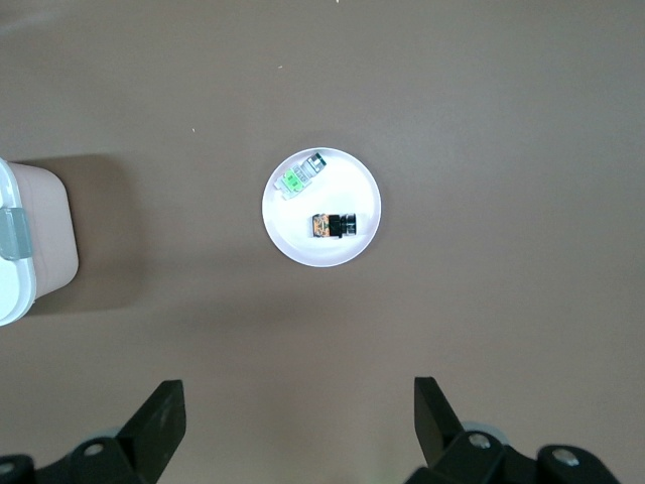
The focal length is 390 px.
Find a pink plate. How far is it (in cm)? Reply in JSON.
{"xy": [353, 188], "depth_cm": 61.6}
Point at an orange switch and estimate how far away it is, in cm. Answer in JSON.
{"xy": [333, 223], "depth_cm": 61.6}
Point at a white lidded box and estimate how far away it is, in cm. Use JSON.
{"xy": [34, 241], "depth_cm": 52.4}
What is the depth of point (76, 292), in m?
0.658
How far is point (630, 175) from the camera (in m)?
0.599
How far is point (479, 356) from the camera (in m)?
0.647
